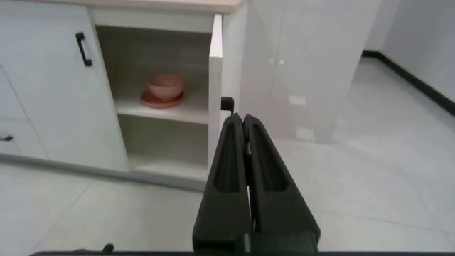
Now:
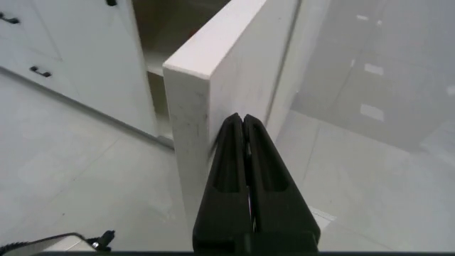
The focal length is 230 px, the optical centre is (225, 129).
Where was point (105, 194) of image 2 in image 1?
[85, 235]
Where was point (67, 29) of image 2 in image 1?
[39, 91]
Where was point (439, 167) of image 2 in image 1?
[350, 151]
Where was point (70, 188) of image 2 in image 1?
[46, 240]
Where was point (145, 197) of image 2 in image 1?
[126, 228]
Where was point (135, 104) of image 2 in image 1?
[106, 146]
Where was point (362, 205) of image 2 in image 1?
[307, 190]
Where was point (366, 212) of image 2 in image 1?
[311, 195]
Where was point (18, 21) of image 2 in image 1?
out of view
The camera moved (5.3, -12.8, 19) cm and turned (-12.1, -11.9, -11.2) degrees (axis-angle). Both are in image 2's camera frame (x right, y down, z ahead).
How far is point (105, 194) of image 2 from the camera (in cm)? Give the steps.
Same point in image 1: (85, 235)
Lens distortion: small
Corrected for the turn = (85, 235) rotated by (12.1, 11.9, 11.2) degrees = (139, 154)
Shift in y = 154 − 194 = -40 px
Pixels from centre = 154 − 129 = 25 px
Depth = (focal length × move down − pixels from centre × move ahead) / shift = (230 × (-12.8) − 25 × 19) / (-40) = (-2944 − 475) / (-40) = -3419 / (-40) = 85.5 cm
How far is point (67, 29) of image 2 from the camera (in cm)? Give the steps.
Same point in image 1: (39, 91)
Lens distortion: small
Corrected for the turn = (39, 91) rotated by (12.1, 11.9, 11.2) degrees = (112, 17)
Shift in x = 112 − 67 = 45 px
Pixels from centre = 112 − 225 = -113 px
Depth = (focal length × move right − pixels from centre × move ahead) / shift = (230 × 5.3 − (-113) × 19) / 45 = (1219 − (-2147)) / 45 = 3366 / 45 = 74.8 cm
